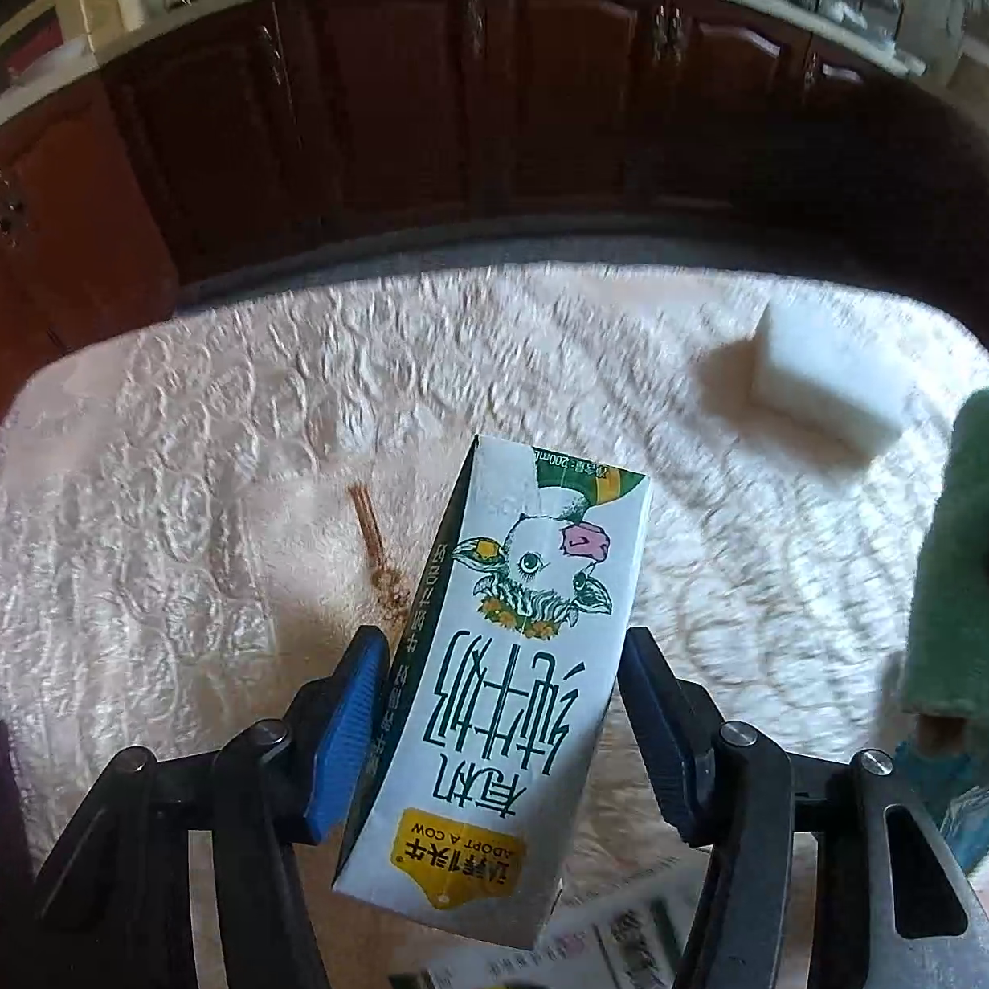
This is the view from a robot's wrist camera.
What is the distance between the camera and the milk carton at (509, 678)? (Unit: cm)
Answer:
It's about 9.7 cm away.
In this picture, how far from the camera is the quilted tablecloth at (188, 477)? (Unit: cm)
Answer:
I'd estimate 20.0 cm.
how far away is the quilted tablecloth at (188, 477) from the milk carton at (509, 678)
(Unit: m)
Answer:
Just about 0.189 m.
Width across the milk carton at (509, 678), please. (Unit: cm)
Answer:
About 4.6 cm, judging by the image.
